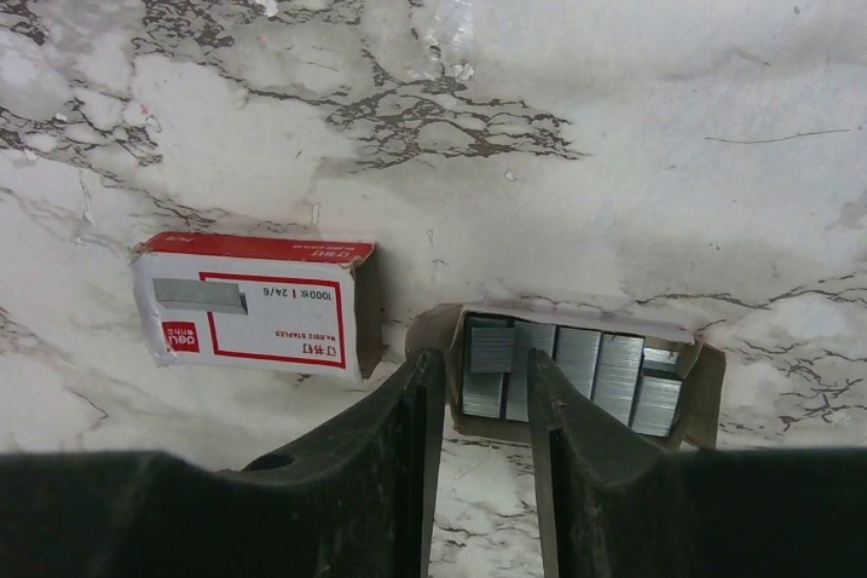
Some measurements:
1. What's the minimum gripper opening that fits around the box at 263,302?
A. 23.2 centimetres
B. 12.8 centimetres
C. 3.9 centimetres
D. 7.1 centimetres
C.
